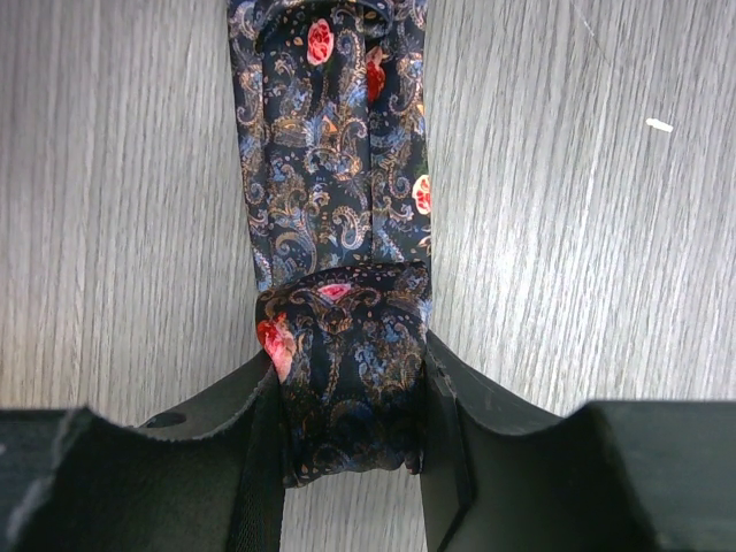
Measured from the camera, the point at 170,116 is 149 mm away.
The picture puts the point at 91,290 at a depth of 155 mm.
As the crow flies, the point at 91,290 to the point at 631,105 is 191 mm.
From where the picture was taken, the point at 631,105 is about 144 mm away.
The distance from the camera to the point at 269,245 is 142 mm.
The estimated distance from the point at 170,116 to the point at 78,403 is 105 mm.
The camera is separated from the point at 90,377 by 157 mm.
